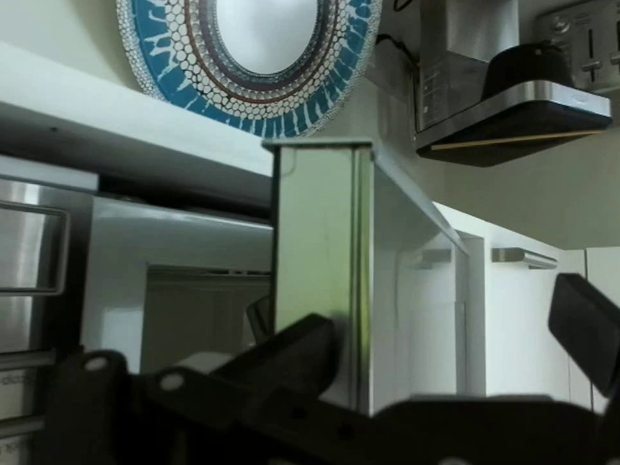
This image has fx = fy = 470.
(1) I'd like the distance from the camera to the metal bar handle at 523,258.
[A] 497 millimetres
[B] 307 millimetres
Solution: A
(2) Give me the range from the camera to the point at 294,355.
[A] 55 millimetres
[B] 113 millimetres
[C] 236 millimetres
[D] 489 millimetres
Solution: B
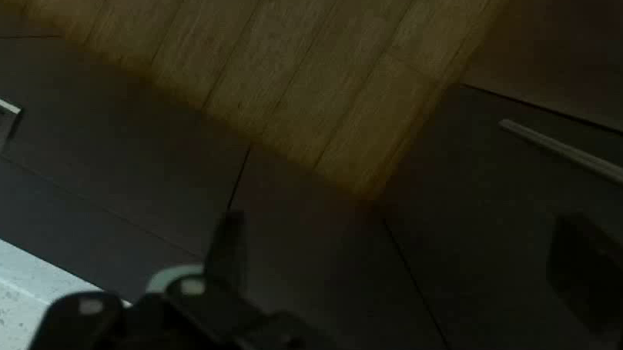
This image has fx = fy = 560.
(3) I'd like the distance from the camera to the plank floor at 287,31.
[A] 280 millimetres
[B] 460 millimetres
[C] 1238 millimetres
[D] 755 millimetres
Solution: C
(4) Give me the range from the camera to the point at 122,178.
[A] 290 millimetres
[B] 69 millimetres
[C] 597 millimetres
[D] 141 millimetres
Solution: C
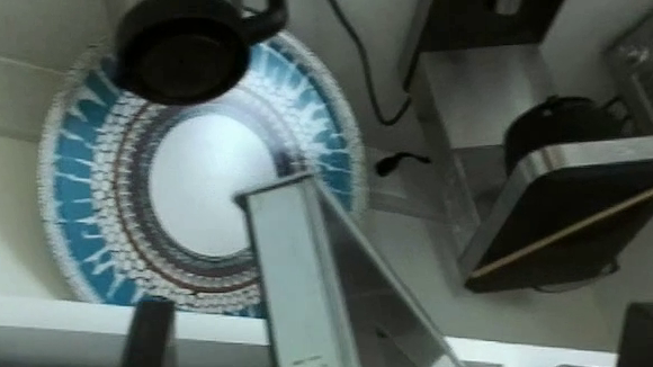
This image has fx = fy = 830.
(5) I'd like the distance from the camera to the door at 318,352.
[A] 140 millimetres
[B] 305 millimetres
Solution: B
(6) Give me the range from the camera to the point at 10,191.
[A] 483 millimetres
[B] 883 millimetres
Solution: B
